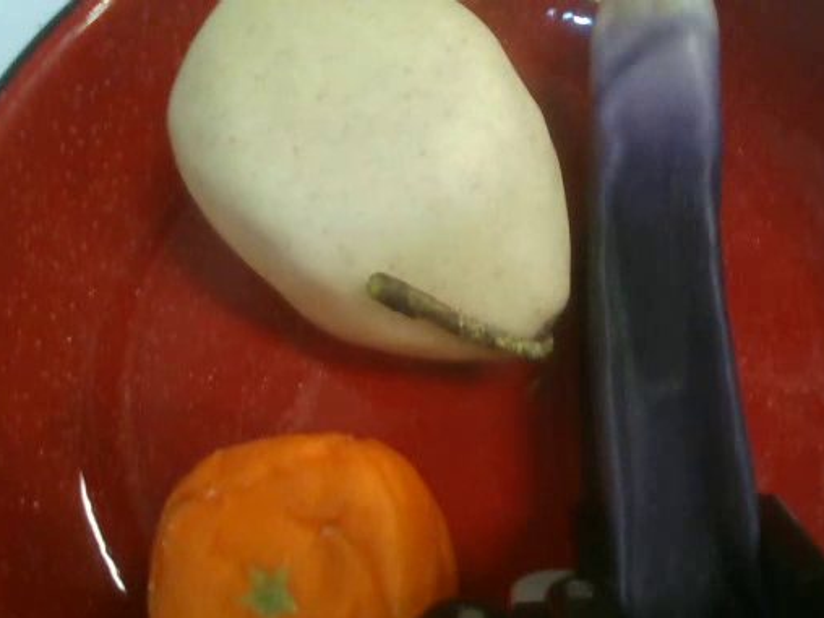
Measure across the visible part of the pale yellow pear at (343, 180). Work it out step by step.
Actual size ≈ 7.7 cm
Endpoints: (184, 180), (562, 180)
Apparent size = 562 - 184 = 378 px
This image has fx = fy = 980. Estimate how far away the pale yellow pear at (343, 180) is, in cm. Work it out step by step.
Distance = focal length · actual size / apparent size = 980 · 7.7 / 378 = 20.0 cm
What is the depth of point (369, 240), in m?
0.183
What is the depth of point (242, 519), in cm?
17.4
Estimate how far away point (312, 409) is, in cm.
23.1
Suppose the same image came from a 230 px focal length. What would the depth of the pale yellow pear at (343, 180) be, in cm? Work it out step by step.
Distance = focal length · actual size / apparent size = 230 · 7.7 / 378 = 4.7 cm
